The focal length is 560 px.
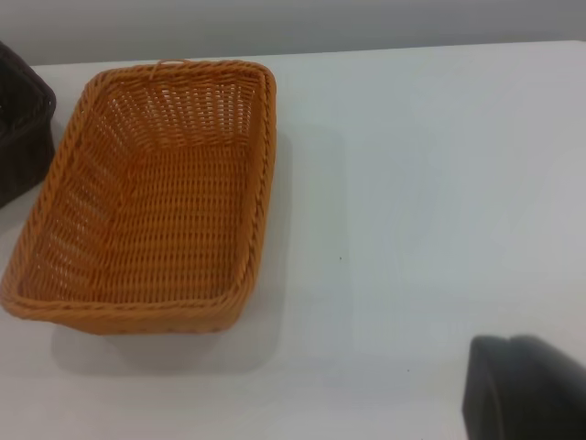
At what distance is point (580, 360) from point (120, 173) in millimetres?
446

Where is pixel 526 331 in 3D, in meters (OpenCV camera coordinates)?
(0.188, 0.084, 0.444)

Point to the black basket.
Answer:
[24, 137]

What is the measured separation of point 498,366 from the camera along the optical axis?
0.360ft

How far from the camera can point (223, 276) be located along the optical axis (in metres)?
0.499

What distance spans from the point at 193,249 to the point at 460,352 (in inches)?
9.82

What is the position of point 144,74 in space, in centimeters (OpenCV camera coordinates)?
(-14.1, -14.7, 54.8)

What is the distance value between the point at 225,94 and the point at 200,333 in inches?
9.52

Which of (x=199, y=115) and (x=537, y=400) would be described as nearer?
(x=537, y=400)

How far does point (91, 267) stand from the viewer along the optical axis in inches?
19.84

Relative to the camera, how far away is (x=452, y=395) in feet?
1.381

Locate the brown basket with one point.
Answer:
(151,203)

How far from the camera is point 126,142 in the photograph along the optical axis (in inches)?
23.02

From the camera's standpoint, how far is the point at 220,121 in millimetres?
585

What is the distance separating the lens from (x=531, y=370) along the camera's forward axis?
10.5 centimetres

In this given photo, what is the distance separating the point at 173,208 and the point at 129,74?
0.137 metres

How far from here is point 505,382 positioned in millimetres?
100
